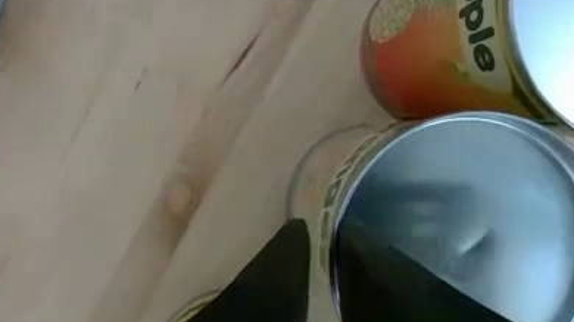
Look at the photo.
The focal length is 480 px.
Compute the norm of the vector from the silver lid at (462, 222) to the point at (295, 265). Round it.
5 cm

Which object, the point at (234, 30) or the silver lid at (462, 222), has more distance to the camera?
the point at (234, 30)

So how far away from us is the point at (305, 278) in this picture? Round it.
8 cm

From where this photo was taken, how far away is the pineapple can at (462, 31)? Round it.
13 cm

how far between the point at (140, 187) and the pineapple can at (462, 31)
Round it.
17 cm

